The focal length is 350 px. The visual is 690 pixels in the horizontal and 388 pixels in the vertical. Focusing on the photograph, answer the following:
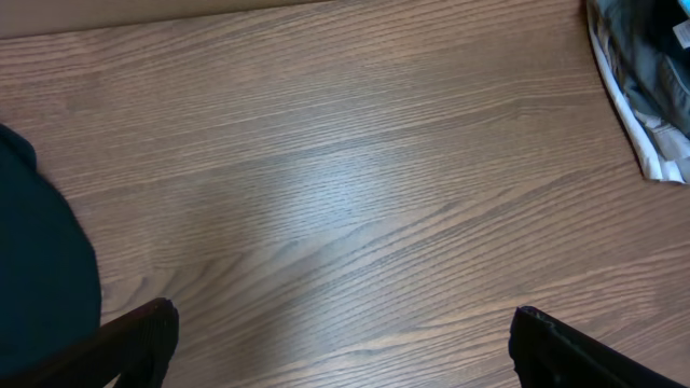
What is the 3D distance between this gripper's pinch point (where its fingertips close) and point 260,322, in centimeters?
28.2

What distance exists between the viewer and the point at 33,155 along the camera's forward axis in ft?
1.074

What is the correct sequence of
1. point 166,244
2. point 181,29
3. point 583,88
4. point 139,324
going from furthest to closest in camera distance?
point 583,88 → point 181,29 → point 166,244 → point 139,324

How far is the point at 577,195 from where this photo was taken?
1.394 ft

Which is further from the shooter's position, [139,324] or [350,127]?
[350,127]

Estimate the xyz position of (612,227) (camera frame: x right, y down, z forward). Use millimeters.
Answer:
(329, 41, 429)

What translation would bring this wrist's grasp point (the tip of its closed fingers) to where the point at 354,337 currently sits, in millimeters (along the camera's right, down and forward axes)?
(9, 114, 267)

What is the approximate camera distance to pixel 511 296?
39.6 centimetres

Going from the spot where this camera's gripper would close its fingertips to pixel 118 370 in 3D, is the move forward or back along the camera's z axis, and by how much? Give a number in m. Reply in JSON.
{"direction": "back", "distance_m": 0.023}

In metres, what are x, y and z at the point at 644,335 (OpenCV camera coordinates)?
(0.361, 0.171, 0.421)

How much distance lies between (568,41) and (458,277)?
336mm

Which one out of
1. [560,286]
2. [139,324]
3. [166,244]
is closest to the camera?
[139,324]

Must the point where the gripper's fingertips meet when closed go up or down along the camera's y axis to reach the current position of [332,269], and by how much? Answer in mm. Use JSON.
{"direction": "down", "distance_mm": 45}

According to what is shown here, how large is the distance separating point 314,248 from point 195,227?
0.393 ft

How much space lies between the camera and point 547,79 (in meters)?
0.434

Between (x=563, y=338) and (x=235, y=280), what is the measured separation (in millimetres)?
321

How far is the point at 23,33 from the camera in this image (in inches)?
13.18

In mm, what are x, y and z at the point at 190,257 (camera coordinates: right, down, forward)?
(-154, 61, 343)

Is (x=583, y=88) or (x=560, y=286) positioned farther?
(x=583, y=88)

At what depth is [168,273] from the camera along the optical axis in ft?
1.109

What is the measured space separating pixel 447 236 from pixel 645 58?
0.999ft

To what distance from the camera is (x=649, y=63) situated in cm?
39.3

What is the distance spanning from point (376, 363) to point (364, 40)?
0.354m

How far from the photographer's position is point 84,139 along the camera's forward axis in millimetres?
338

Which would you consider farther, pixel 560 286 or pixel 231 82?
pixel 560 286

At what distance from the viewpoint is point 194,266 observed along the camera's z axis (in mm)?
343

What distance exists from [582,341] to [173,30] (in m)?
0.422
